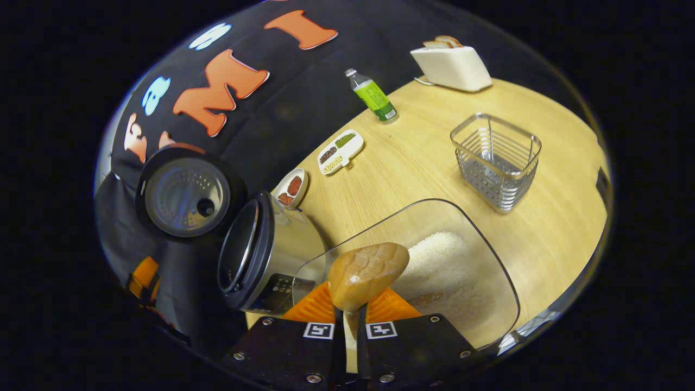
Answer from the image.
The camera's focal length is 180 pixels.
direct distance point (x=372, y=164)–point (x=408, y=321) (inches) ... 14.3
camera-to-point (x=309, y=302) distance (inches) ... 3.6
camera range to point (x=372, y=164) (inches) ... 15.3
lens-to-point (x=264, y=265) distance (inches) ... 6.8
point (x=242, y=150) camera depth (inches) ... 23.9
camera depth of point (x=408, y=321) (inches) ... 2.5
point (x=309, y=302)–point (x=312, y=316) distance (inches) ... 0.6
